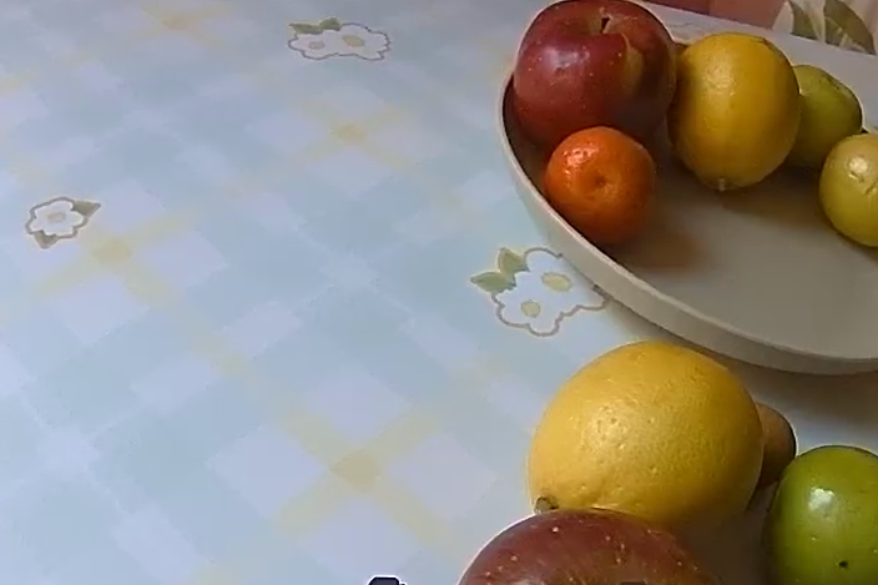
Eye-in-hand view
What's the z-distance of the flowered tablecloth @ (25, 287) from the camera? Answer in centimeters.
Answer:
about 25.6 cm
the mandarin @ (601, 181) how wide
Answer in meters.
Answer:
about 0.040 m
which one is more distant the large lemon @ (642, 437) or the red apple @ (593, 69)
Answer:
the red apple
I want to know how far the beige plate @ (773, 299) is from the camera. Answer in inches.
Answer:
about 13.2 in
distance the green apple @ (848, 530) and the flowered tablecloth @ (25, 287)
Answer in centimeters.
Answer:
about 24.4 cm
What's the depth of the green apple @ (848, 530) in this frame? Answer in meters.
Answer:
about 0.224 m
